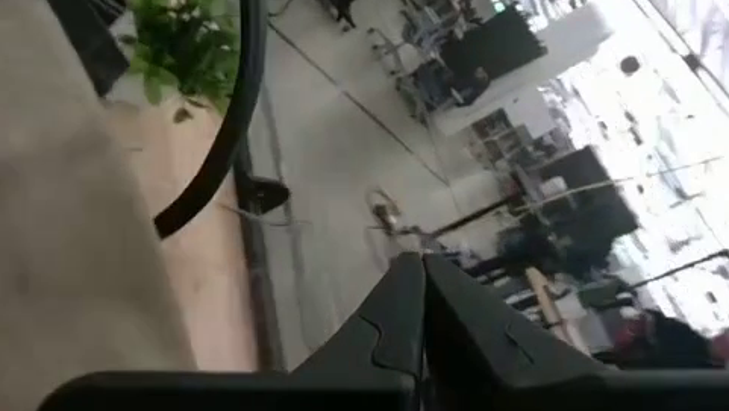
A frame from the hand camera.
point (481, 261) z distance from camera = 350cm
point (547, 56) observed depth = 400cm
point (657, 190) z-depth = 351cm
